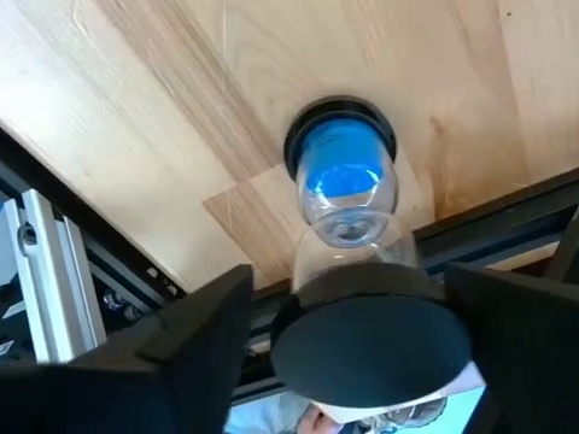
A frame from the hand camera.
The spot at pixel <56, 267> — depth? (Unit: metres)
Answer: From the look of it, the spot at pixel <56, 267> is 0.178 m from the camera.
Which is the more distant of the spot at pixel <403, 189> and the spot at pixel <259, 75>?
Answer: Of the spot at pixel <403, 189> and the spot at pixel <259, 75>, the more remote from the camera is the spot at pixel <403, 189>.
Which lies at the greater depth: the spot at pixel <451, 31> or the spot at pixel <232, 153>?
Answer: Of the spot at pixel <451, 31> and the spot at pixel <232, 153>, the one farther from the camera is the spot at pixel <232, 153>.
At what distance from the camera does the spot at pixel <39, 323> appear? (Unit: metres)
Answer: Looking through the camera, the spot at pixel <39, 323> is about 0.172 m away.
